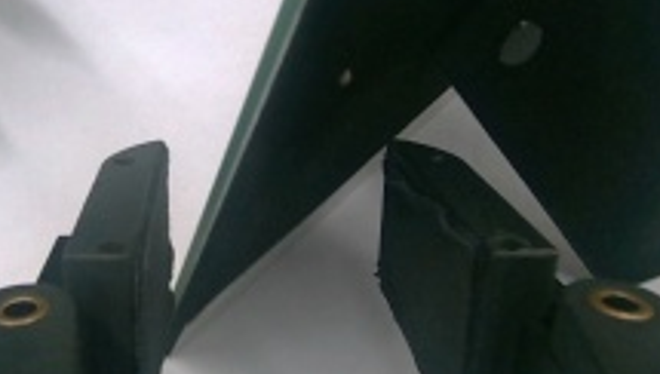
The camera sees pixel [544, 360] at a depth of 78 mm.
The estimated depth of pixel [443, 111] from the camera is 231 mm.
From the viewpoint of this photo, pixel [394, 240] is 99 mm away.
